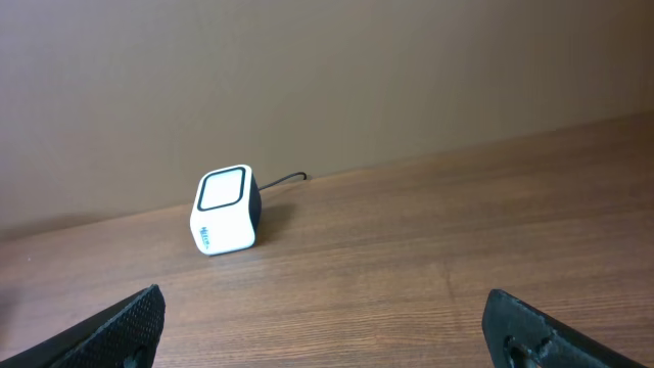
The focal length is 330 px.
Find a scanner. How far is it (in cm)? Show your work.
Pixel: (227, 209)
Edges: (242, 250), (252, 169)
Apparent size = √((252 - 242)² + (250 - 169)²) = 82 px
Actual size ≈ 12.5 cm
Distance = focal length · actual size / apparent size = 330 · 12.5 / 82 = 50.3 cm
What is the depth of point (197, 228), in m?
0.47
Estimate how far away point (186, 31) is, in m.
0.55
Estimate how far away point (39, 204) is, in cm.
72.5
